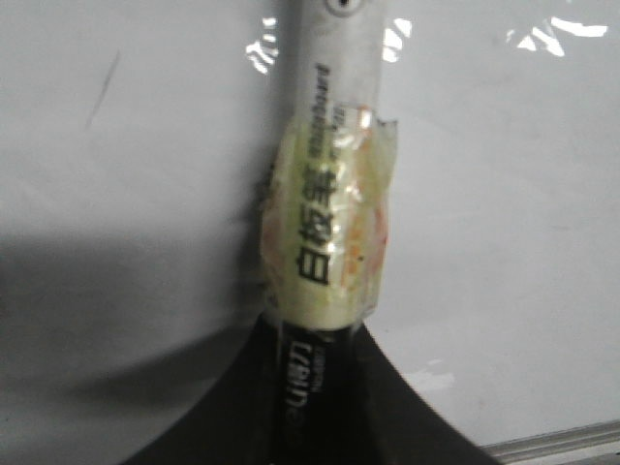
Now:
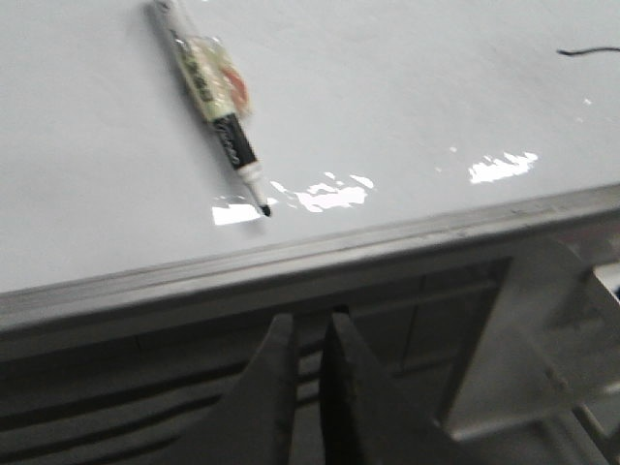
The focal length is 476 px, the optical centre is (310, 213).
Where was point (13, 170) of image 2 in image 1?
out of view
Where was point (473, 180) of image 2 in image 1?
out of view
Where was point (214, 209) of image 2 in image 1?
hidden
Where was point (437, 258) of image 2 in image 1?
out of view
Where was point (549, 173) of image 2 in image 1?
out of view
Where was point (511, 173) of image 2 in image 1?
out of view
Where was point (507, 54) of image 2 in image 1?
out of view
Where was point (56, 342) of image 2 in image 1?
out of view
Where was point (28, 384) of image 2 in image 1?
out of view
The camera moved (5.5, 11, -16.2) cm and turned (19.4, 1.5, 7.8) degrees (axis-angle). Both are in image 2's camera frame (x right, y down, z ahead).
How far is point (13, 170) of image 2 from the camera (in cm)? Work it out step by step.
Same point in image 1: out of view, so can't triangulate
Estimated depth ≈ 24.7 cm
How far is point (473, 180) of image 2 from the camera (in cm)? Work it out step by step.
Same point in image 1: out of view, so can't triangulate
Estimated depth ≈ 31.9 cm
